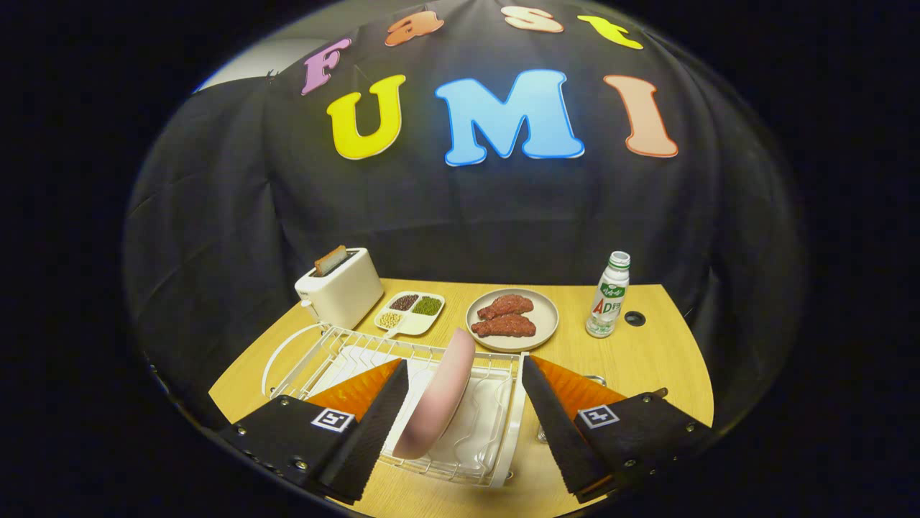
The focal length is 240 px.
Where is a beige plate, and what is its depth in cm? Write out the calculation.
Pixel: (544, 315)
Opposite edges: (466, 320), (558, 320)
Size in the image = 558 - 466 = 92 px
True size ~ 20.3 cm
Distance from the camera = focal length * true size / size in the image = 240 * 20.3 / 92 = 53.0 cm
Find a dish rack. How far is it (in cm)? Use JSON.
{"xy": [486, 414], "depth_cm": 29.2}
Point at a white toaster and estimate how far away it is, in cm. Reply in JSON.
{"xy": [340, 296], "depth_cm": 49.1}
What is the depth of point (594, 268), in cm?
60.9
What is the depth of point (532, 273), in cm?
67.2
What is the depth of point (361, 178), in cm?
65.1
